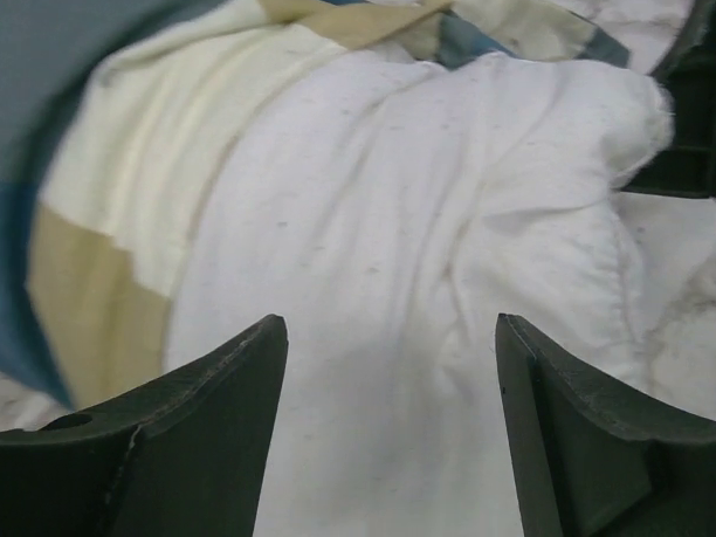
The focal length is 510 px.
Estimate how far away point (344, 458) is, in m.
0.217
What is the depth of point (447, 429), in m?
0.215
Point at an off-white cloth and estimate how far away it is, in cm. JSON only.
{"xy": [408, 215], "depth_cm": 21.2}
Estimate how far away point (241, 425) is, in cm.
10.7
